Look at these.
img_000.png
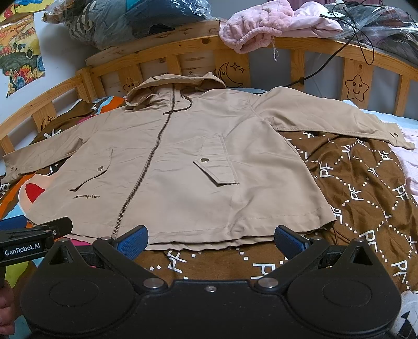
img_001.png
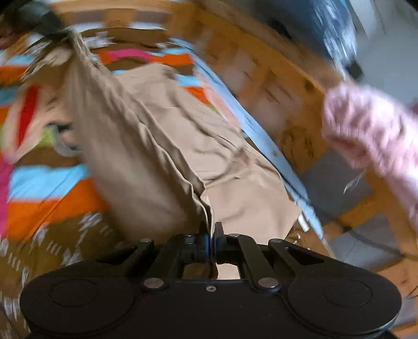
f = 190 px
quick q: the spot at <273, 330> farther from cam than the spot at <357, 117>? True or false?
False
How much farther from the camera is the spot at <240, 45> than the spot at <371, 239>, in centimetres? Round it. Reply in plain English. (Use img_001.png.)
18 centimetres farther.
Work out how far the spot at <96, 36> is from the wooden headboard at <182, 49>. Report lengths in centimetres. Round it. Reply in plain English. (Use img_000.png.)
Roughly 40 centimetres in a straight line.
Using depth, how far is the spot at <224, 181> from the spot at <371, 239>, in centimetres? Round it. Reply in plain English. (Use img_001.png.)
roughly 39 centimetres
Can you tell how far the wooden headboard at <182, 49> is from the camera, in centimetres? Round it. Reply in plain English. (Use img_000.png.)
It's about 59 centimetres away.
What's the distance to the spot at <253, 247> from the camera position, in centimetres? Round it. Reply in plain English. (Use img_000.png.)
Approximately 21 centimetres.
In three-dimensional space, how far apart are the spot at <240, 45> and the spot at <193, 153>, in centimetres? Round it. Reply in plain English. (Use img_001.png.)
43 centimetres
